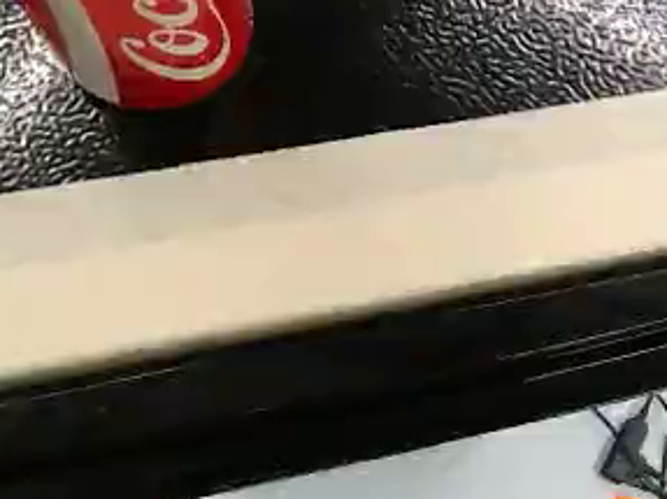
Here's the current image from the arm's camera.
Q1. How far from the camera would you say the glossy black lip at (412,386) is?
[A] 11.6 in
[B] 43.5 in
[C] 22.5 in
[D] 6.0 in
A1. [D] 6.0 in

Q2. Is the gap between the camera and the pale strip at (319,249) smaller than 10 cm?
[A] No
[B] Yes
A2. [A] No

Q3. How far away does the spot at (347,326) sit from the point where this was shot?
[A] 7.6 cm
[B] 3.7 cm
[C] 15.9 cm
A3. [C] 15.9 cm

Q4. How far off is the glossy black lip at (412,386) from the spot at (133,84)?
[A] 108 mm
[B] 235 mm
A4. [A] 108 mm

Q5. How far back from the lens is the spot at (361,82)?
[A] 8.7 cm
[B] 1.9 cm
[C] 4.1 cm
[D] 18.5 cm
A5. [D] 18.5 cm

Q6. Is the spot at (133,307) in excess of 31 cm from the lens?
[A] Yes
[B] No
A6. [B] No

